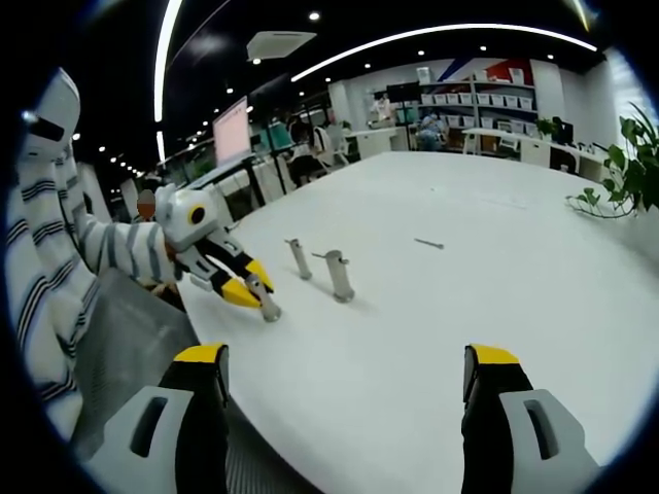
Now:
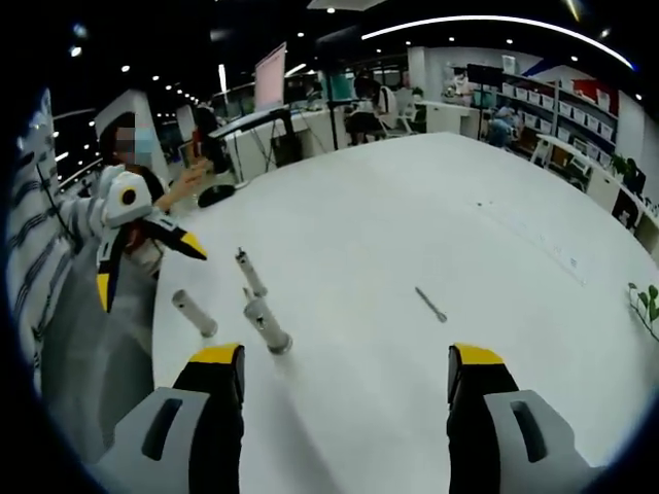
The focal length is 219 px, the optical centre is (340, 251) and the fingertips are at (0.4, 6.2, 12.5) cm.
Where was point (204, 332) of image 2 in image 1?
[267, 317]
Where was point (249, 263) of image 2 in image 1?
[299, 249]
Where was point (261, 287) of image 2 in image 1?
[307, 272]
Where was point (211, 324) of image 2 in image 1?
[275, 310]
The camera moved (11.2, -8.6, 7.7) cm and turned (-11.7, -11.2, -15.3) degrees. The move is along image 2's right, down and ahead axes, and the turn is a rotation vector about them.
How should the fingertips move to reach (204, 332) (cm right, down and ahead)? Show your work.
In image 1: (267, 317)
Lens distortion: too large to triangulate
Depth by eye ≈ 20.6 cm
Right of the camera ≈ -15.8 cm
Down from the camera ≈ 9.5 cm
Offset = (right, down, depth) - fingertips = (-15.8, 9.5, 20.6) - (0.4, 6.2, 12.5) = (-16.2, 3.3, 8.1) cm
If I closed now, would that point be between the fingertips? no
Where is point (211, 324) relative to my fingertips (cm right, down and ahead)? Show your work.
In image 1: (275, 310)
Lens distortion: too large to triangulate
Depth by eye ≈ 21.2 cm
Right of the camera ≈ -14.9 cm
Down from the camera ≈ 8.5 cm
Offset = (right, down, depth) - fingertips = (-14.9, 8.5, 21.2) - (0.4, 6.2, 12.5) = (-15.3, 2.3, 8.7) cm
If I closed now, would that point be between the fingertips? no
